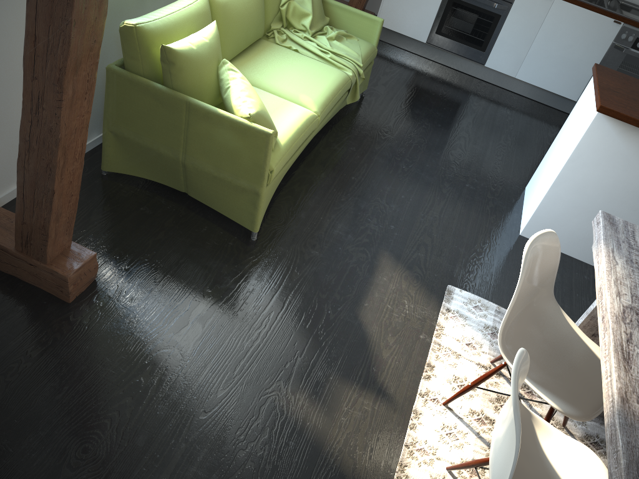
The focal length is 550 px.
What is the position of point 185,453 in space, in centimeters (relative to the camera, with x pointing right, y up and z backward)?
(-46, -73, -189)

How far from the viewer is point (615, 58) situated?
474cm

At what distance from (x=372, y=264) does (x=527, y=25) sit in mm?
3203

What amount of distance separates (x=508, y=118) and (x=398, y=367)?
310 centimetres

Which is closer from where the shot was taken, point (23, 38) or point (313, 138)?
point (23, 38)

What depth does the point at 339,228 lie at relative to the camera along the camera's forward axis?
3.03 metres

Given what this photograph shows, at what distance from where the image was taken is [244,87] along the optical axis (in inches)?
102

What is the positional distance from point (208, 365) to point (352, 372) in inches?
23.4

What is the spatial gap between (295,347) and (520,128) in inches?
127

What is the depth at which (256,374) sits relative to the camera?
2.20 meters

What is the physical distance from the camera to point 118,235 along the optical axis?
8.48 ft

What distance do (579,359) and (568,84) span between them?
3638 millimetres

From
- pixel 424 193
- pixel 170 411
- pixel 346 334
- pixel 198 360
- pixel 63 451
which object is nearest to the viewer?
pixel 63 451

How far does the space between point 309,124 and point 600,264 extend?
1612 millimetres

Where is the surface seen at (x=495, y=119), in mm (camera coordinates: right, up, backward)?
(1486, 1013, -4665)

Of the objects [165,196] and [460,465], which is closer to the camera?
[460,465]

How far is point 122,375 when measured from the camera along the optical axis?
2.05 meters

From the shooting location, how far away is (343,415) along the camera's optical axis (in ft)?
7.09

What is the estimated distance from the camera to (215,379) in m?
2.14

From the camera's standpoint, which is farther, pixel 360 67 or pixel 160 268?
pixel 360 67

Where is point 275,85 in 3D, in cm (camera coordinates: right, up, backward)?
(-25, 88, -314)

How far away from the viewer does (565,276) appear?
3.22 meters

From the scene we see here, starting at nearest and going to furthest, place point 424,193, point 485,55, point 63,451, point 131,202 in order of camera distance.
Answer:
point 63,451 → point 131,202 → point 424,193 → point 485,55
